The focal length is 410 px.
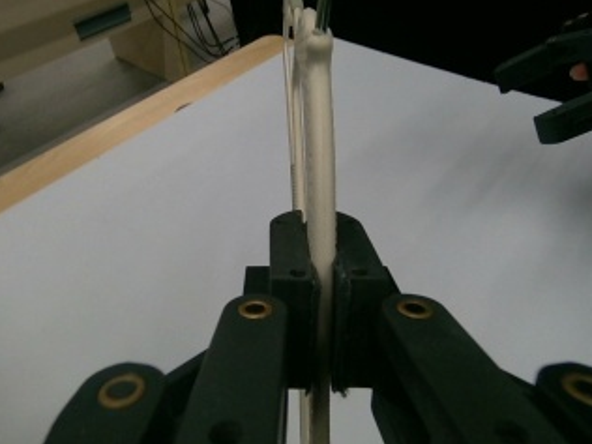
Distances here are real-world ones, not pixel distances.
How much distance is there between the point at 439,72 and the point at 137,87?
1560 mm

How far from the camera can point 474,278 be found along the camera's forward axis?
324 mm

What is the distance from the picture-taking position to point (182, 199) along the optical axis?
396 mm

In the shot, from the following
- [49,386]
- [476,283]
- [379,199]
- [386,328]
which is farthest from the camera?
[379,199]

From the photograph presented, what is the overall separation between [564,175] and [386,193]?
0.170 m

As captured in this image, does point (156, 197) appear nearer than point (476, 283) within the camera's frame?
No

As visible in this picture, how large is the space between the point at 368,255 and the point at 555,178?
391 millimetres

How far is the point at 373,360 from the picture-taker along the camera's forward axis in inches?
3.06

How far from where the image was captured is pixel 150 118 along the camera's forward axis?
0.530 meters

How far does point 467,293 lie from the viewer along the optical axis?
315mm

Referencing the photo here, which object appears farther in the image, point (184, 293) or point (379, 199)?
point (379, 199)

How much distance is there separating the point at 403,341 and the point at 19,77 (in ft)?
7.792

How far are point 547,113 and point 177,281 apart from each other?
0.296m

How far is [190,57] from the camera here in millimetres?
1705

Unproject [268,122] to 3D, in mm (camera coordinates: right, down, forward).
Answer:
(-33, -118, 481)

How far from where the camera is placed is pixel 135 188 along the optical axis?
41.0 cm

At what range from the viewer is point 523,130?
45.1 centimetres

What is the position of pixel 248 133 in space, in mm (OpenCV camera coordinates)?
(-56, -102, 467)

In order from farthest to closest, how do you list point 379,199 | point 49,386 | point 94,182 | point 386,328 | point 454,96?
point 454,96, point 94,182, point 379,199, point 49,386, point 386,328

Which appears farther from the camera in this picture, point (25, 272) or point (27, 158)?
point (27, 158)

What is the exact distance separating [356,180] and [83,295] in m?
0.268

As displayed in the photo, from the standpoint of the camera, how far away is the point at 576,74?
13.01 inches

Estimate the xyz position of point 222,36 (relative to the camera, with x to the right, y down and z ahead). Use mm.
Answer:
(-343, -854, 1846)
